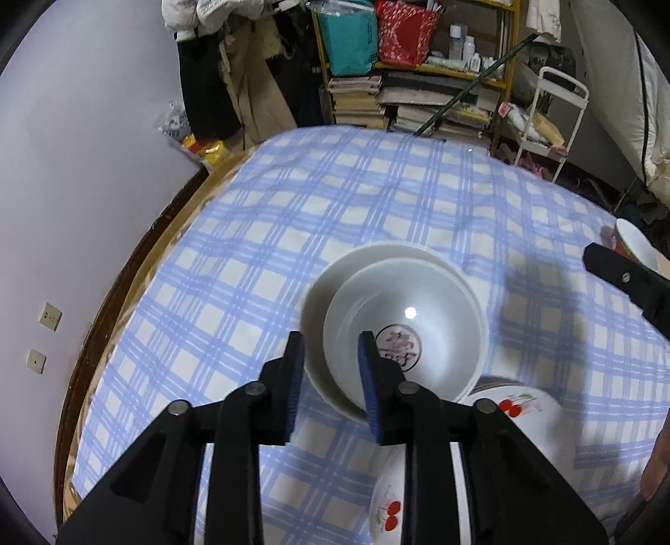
Of the point at (419, 306) and the point at (214, 146), the lower depth value goes to the point at (419, 306).
The picture puts the point at (373, 120) at a depth of 87.8 cm.
A string stretched from the point at (214, 146) to the point at (281, 265) would measure 88.0 cm.
Of the point at (395, 285) and the point at (119, 251), the one in front from the camera's view is the point at (395, 285).
In the comparison between the point at (281, 265) and the point at (198, 139), the closer to the camera is the point at (281, 265).
distance from the point at (198, 139) to the point at (395, 285) is roughly 97.9 cm
Going straight from the point at (419, 306) to the point at (119, 251) covers 111.3 cm.
